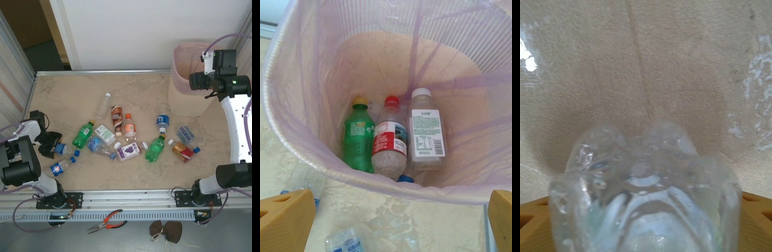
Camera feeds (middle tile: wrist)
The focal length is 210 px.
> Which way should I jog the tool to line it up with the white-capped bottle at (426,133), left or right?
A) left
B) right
B
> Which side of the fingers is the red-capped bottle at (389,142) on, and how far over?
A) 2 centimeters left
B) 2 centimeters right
A
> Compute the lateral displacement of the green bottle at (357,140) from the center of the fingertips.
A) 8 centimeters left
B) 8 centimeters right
A
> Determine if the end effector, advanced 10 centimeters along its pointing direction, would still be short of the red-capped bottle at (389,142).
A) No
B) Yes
B
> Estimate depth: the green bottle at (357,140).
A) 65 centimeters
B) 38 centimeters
B
